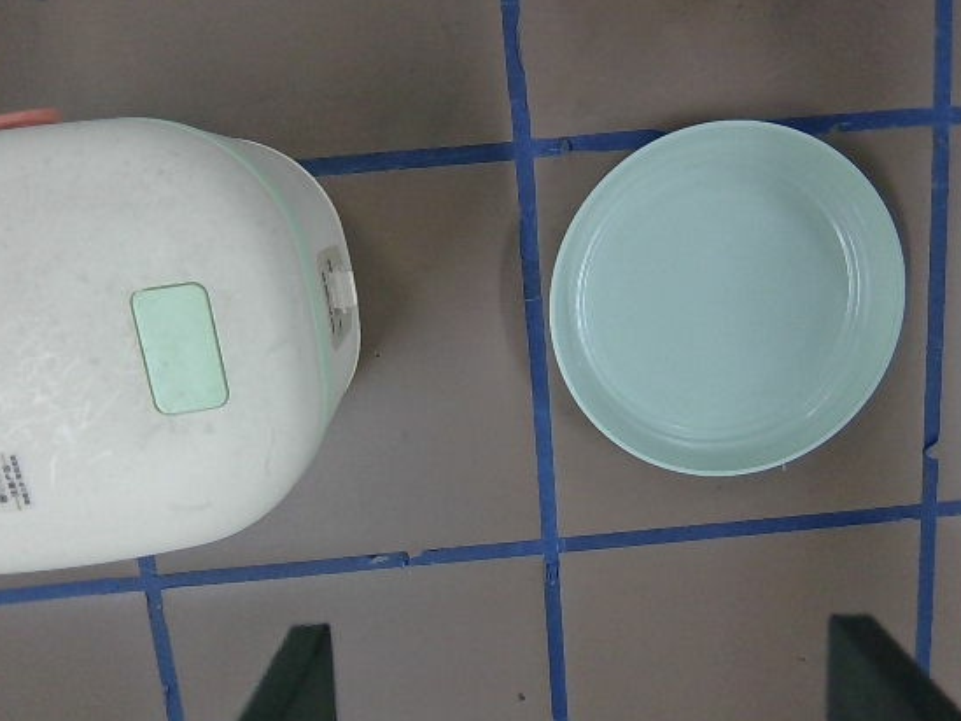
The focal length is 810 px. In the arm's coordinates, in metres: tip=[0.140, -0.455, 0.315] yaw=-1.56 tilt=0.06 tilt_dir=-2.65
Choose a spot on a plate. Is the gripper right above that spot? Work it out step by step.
Plate: at (727, 289)
Where the gripper would land: (521, 361)
Gap right in the image ~ 0.118 m
Gap up in the image ~ 0.041 m
Image right, in the arm's axes = (cos(yaw), sin(yaw)) = (cos(-1.56), sin(-1.56)) = (0.011, -1.000)
Image up, in the arm's axes = (-sin(yaw), cos(yaw)) = (1.000, 0.011)
Move = gap right * image right + gap up * image up = 0.118 * (0.011, -1.000) + 0.041 * (1.000, 0.011) = (0.042, -0.118) m
New position = tip + move = (0.140, -0.455) + (0.042, -0.118) = (0.182, -0.573) m
Distance to move = sqrt(0.042**2 + (-0.118)**2) = 0.125 m
Lined up (within 0.02 m)? 0.125 >= 0.02, so no
